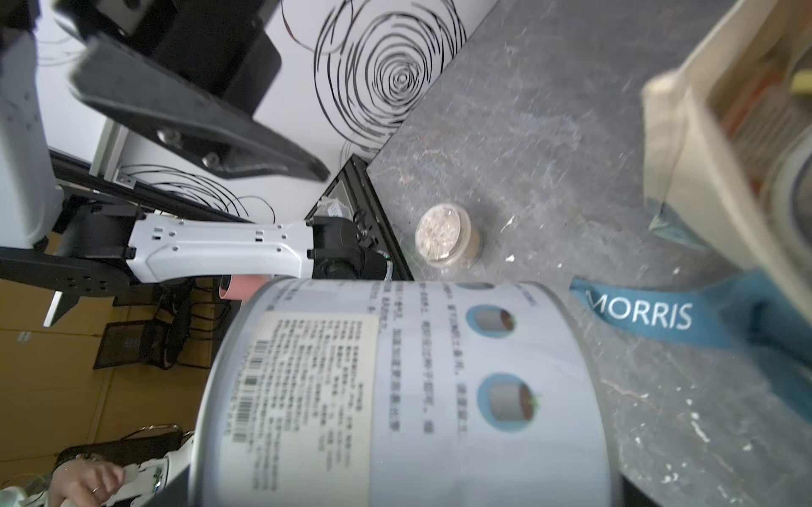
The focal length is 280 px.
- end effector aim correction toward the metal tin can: left by 0.1 centimeters, up by 3.7 centimeters
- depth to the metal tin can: 5.9 centimeters
